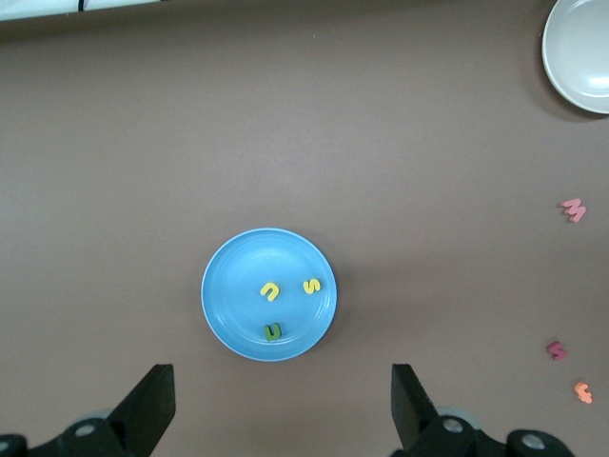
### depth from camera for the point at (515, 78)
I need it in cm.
53.8 cm

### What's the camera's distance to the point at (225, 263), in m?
0.545 m

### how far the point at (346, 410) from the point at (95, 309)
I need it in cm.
41.8 cm

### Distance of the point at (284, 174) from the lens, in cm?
54.8 cm

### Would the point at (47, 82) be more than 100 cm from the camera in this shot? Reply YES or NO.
NO

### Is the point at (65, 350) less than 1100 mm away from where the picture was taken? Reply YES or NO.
YES

